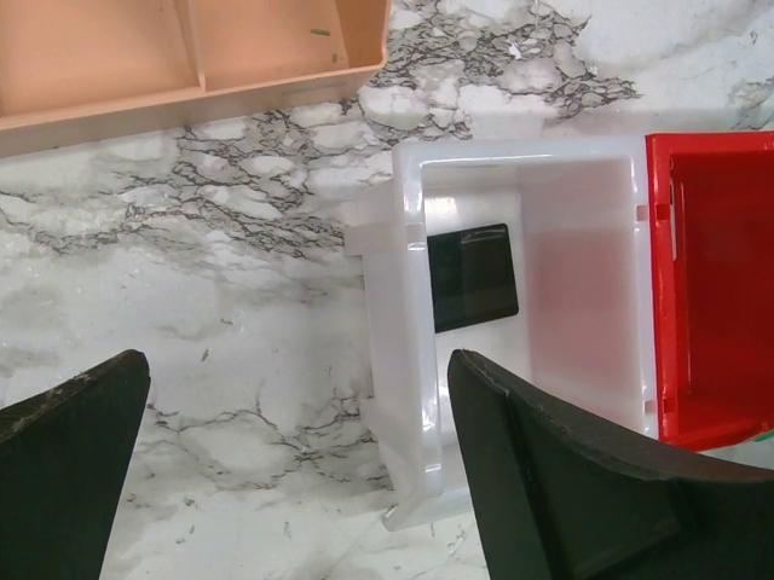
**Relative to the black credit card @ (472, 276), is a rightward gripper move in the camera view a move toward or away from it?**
Toward.

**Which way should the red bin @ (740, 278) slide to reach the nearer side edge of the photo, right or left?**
Right.

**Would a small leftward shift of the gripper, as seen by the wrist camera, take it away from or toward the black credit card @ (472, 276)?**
Away from.

